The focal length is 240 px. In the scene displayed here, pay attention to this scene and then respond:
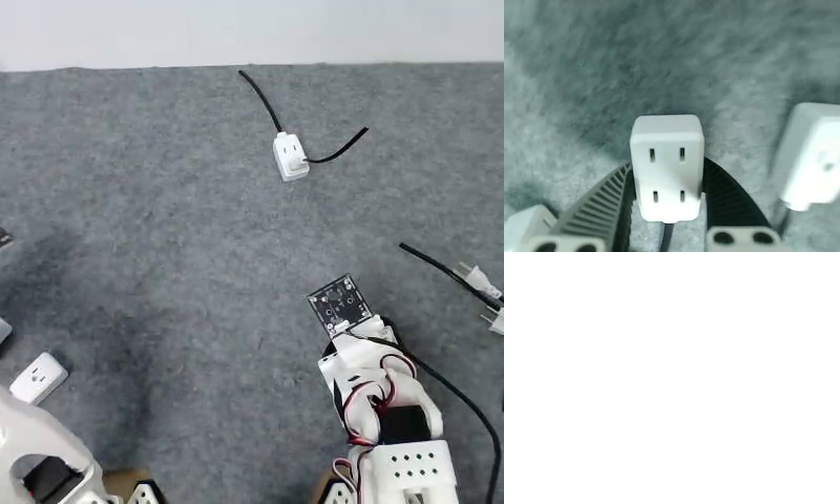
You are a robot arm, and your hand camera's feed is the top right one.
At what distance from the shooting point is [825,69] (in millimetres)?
111

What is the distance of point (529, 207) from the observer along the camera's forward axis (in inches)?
5.12

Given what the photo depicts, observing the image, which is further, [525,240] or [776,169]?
[776,169]

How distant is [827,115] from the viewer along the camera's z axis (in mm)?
100

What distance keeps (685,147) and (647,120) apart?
2.2cm

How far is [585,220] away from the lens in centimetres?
8.2

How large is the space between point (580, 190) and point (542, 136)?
0.118 ft

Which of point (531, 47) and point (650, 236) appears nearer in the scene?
point (531, 47)

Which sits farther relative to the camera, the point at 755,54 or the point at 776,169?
the point at 776,169

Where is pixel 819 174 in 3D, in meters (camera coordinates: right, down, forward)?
(0.069, 0.022, 0.111)

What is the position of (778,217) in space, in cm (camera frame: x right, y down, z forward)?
(6.7, 5.6, 14.8)

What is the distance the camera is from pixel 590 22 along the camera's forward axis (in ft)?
0.315

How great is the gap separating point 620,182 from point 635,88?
0.139 feet

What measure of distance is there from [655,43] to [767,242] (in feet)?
0.278

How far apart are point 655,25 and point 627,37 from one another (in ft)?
0.041

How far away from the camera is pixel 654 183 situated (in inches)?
4.18

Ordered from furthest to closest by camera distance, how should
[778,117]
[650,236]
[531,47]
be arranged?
[650,236] → [778,117] → [531,47]

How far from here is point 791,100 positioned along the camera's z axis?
11.6cm

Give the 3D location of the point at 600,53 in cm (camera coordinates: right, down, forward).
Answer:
(-3.0, -3.1, 10.1)

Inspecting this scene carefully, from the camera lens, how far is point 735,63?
4.22 inches

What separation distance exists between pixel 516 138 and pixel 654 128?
6.8cm

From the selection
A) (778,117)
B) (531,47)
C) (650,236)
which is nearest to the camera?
(531,47)

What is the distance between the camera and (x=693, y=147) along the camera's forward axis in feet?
0.321
